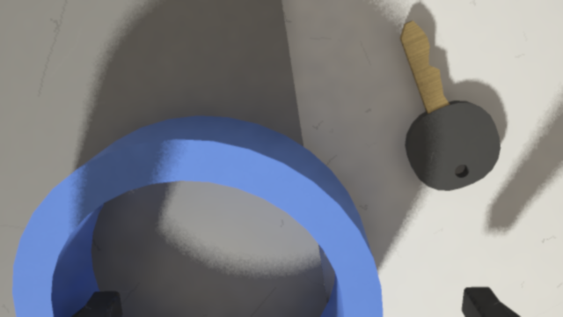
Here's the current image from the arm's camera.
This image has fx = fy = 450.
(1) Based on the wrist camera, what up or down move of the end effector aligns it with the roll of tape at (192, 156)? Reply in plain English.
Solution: Shift 0.048 m up to line up.
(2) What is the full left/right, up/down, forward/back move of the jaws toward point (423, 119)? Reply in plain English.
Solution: 0.036 m right, 0.052 m up and 0.009 m forward, gripper frame.
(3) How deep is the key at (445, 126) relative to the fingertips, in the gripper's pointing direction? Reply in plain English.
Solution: Estimated 0.008 m.
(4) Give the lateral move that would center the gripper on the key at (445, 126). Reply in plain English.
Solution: 0.042 m right.
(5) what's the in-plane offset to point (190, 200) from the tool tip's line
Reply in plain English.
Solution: Move 0.030 m left and 0.026 m up.
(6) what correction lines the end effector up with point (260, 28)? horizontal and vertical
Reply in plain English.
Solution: Just 0.008 m left and 0.075 m up.
